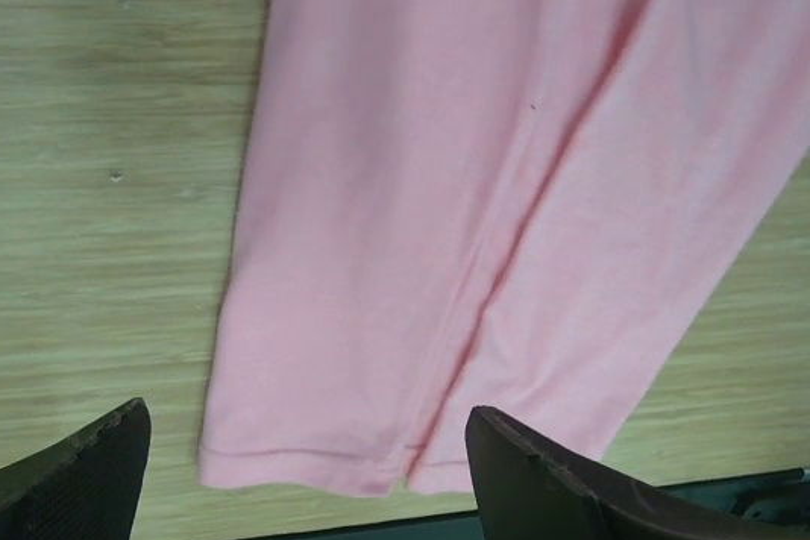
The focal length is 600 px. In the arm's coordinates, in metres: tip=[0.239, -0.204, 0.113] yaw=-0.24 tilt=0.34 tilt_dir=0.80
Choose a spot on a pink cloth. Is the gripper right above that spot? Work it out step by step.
Pink cloth: at (508, 176)
Where the gripper would land: (268, 247)
Offset right in the picture ≈ 0.095 m
Offset up in the picture ≈ 0.023 m
Picture right, in the arm's axes = (cos(yaw), sin(yaw)) = (cos(-0.24), sin(-0.24)) = (0.971, -0.238)
Picture up, in the arm's axes = (-sin(yaw), cos(yaw)) = (0.238, 0.971)
Move = offset right × picture right + offset up × picture up = 0.095 × (0.971, -0.238) + 0.023 × (0.238, 0.971) = (0.098, 0.000) m
Goal = tip + move = (0.239, -0.204) + (0.098, 0.000) = (0.337, -0.204) m
Length of the move = √(0.098² + 0.000²) = 0.098 m
Lined up (within 0.02 m)? 0.098 ≥ 0.02, so no
